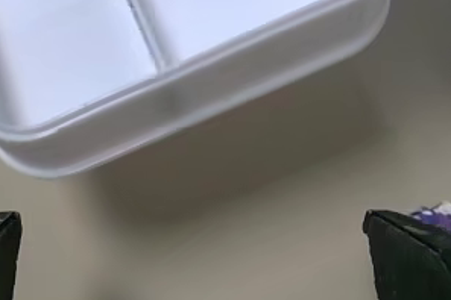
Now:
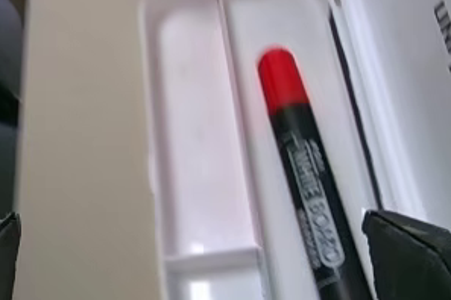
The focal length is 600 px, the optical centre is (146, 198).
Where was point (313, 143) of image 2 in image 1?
out of view
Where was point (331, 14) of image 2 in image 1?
out of view
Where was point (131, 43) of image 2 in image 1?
out of view
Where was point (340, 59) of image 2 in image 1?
out of view
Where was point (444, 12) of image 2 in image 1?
out of view
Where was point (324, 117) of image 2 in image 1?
out of view
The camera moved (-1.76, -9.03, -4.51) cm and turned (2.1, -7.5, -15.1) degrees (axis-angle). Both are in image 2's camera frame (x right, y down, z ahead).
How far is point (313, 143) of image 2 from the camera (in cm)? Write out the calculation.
Match in image 1: out of view, so can't triangulate
Depth ≈ 23.3 cm
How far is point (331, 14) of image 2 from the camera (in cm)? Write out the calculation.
Match in image 1: out of view, so can't triangulate
Depth ≈ 26.7 cm
